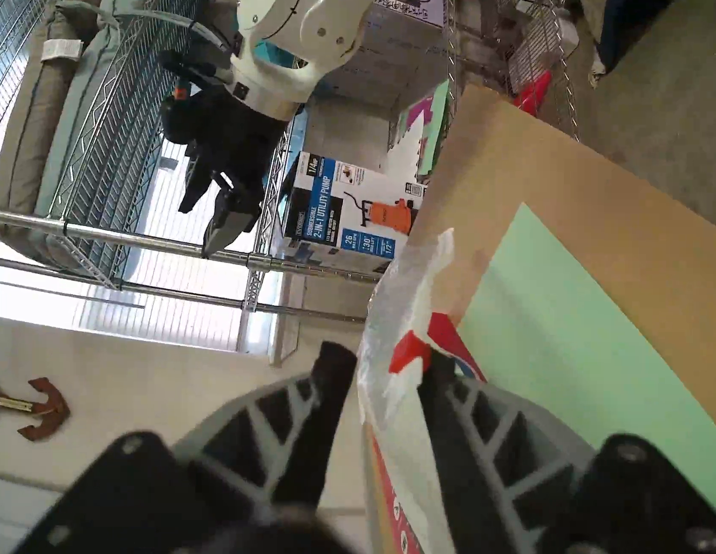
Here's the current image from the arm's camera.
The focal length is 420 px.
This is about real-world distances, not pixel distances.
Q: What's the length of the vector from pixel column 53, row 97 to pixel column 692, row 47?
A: ~1.567 metres.
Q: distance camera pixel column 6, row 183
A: ~0.729 metres.
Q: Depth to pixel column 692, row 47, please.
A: ~0.901 metres.
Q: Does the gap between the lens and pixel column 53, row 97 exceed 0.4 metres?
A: Yes.
